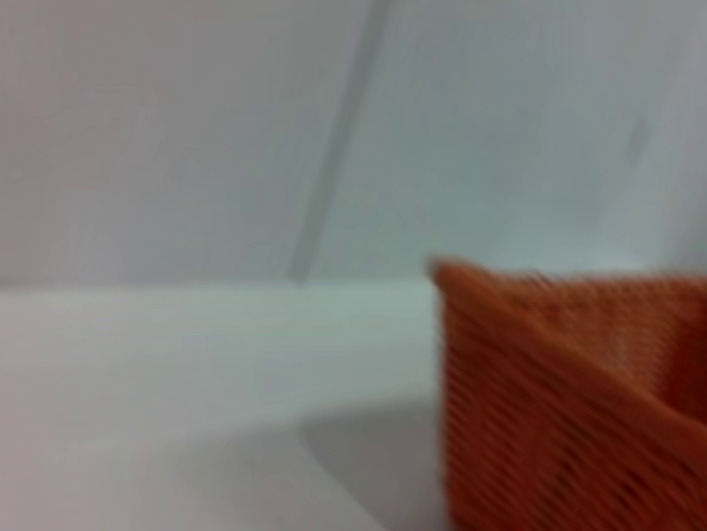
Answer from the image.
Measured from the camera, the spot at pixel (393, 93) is 32 centimetres away.
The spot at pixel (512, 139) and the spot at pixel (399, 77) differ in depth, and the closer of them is the spot at pixel (399, 77).
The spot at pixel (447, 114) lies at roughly 34 centimetres from the camera.
